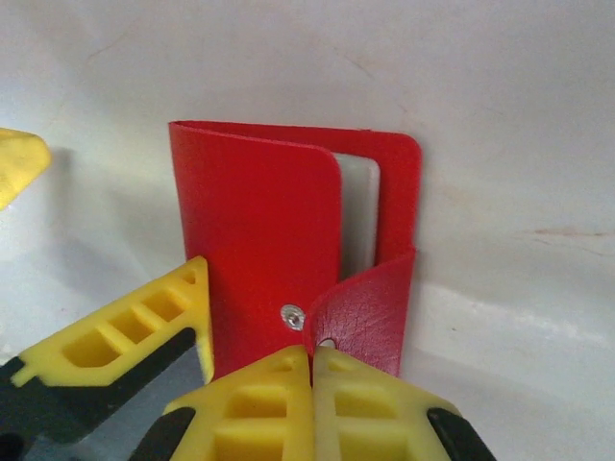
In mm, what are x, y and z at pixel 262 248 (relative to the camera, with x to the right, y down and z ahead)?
(-13, 5, 114)

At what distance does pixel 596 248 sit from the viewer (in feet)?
0.29

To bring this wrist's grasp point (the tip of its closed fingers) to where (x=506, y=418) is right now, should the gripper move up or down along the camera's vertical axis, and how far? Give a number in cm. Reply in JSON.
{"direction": "down", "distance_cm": 2.3}

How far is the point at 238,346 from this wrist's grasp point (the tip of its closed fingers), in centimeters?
4.9

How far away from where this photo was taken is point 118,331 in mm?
96

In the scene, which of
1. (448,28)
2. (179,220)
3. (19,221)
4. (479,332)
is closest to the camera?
(448,28)

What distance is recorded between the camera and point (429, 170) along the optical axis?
0.10 metres

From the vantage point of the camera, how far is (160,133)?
0.14 m

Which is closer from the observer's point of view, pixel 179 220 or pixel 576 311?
pixel 576 311

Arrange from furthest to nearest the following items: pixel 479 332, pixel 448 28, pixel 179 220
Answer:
pixel 179 220, pixel 479 332, pixel 448 28

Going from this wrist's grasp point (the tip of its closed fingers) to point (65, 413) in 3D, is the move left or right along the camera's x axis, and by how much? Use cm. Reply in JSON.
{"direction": "left", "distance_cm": 5.1}

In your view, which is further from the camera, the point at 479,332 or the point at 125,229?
the point at 125,229

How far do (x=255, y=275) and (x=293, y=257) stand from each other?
17mm

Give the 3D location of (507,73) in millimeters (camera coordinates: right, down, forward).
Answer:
(46, -36, 85)

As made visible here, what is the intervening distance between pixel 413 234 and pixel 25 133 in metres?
0.16

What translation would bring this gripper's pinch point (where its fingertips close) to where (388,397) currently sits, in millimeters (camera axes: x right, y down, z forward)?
(14, -3, -24)

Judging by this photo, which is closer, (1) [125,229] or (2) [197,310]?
(2) [197,310]

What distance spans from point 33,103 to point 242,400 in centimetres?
18.1

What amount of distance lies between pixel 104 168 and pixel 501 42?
0.514ft

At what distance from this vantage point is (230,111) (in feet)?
0.41

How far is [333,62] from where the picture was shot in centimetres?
10.3

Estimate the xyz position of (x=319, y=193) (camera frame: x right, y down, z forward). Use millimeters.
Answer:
(4, -10, 98)

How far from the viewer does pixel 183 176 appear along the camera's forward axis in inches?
4.92

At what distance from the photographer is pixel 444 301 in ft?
0.36

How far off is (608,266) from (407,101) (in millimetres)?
62

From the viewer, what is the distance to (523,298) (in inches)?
3.92

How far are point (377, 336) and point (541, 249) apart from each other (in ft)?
0.16
